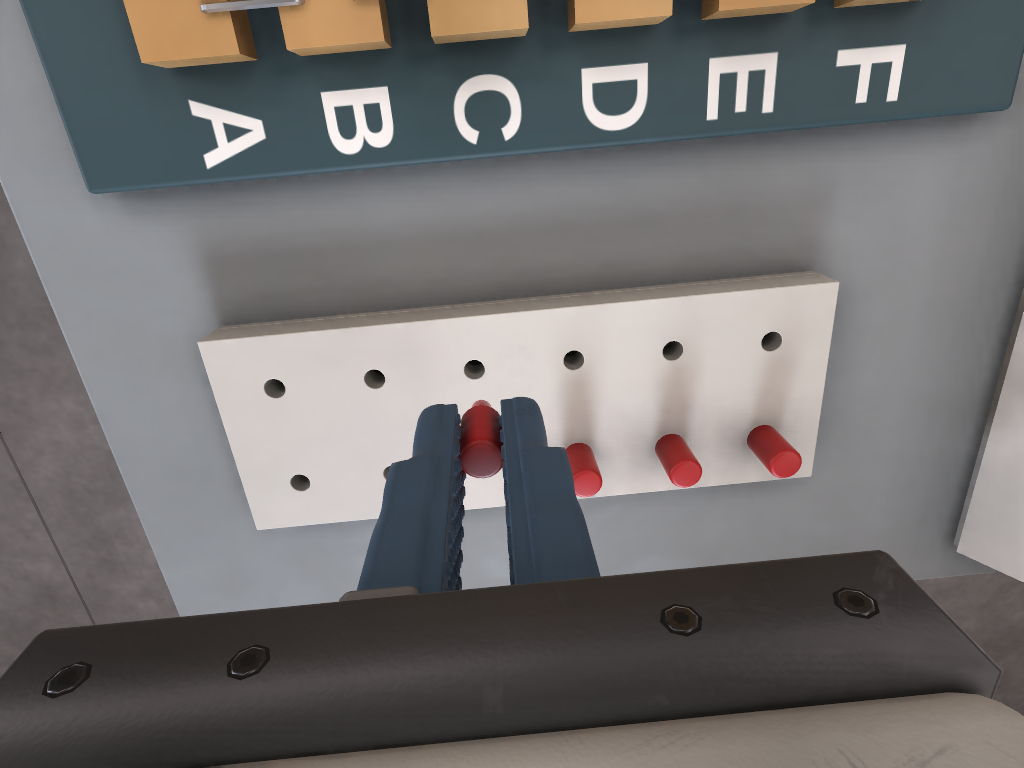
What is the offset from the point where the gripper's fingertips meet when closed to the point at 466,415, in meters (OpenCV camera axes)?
(-0.004, -0.005, -0.003)

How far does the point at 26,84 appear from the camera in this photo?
182 mm

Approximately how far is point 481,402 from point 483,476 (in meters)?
0.03

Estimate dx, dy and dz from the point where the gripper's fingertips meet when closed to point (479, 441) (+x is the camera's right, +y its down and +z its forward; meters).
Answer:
(0.000, 0.001, -0.019)

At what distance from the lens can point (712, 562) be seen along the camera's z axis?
0.27m

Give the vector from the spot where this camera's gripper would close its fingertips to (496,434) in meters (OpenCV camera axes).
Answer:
(0.004, -0.001, -0.013)

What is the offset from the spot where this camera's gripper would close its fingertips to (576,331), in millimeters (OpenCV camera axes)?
(31, -32, 41)

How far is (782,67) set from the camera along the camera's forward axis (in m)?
0.18

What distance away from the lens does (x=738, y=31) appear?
0.17m

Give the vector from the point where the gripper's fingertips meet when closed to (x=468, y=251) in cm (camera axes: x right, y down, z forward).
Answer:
(-0.7, -6.2, 4.6)

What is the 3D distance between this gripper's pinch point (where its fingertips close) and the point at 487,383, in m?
0.05

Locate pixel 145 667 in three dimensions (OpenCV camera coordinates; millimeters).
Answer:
(-43, 33, 67)

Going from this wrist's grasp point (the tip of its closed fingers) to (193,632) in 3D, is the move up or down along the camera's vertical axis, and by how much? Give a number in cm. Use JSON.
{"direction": "down", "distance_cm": 1.7}

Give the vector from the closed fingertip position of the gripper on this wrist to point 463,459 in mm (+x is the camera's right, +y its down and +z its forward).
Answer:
(-4, 5, -17)

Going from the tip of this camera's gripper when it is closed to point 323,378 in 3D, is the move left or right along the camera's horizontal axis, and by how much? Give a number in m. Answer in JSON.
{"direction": "left", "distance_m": 0.059}

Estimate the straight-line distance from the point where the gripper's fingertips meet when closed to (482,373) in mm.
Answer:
51

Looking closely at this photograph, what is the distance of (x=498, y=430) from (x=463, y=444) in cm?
1.1

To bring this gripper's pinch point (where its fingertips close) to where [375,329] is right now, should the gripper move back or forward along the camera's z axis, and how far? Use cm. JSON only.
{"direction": "forward", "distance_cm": 3.7}

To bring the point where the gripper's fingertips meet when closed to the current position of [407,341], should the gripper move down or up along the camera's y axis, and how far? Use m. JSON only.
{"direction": "up", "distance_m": 0.028}
